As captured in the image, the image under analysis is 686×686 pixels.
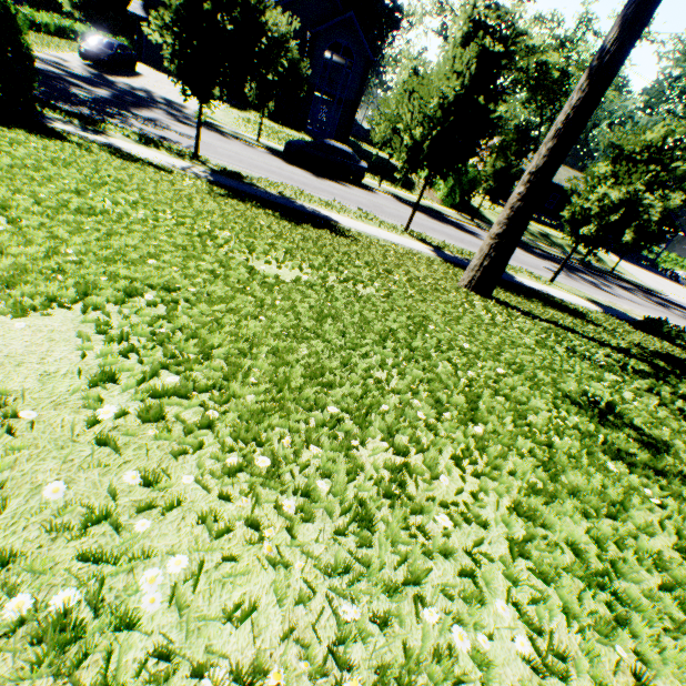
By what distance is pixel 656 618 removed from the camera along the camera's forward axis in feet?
6.26

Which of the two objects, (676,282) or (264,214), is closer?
(264,214)

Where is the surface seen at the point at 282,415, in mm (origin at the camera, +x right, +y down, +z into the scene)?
(-382, 462, 2262)

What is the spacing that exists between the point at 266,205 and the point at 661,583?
10519mm

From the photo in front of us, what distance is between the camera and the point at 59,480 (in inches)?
60.6

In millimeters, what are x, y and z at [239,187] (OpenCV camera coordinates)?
(-3259, -4912, 11181)

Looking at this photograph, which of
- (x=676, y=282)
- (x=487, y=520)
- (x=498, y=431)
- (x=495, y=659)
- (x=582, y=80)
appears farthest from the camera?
(x=676, y=282)

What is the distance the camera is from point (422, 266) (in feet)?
31.6

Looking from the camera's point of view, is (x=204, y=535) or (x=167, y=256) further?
(x=167, y=256)

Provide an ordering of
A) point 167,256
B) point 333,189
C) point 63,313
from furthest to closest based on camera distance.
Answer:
point 333,189 → point 167,256 → point 63,313

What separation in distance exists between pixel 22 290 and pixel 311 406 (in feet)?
7.31

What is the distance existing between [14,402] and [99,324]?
2.70 feet

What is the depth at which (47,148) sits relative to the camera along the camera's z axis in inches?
285

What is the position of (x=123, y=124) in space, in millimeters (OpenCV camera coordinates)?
(-8335, -8304, 13532)

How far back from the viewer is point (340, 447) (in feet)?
7.05

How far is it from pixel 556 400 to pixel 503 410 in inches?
44.1

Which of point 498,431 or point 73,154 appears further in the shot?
point 73,154

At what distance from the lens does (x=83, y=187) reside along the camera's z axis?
218 inches

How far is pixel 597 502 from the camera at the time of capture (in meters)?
2.52

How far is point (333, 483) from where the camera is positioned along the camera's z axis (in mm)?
1989

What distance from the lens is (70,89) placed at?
15.8 meters

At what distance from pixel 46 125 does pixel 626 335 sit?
17.6 m

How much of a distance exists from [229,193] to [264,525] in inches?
396
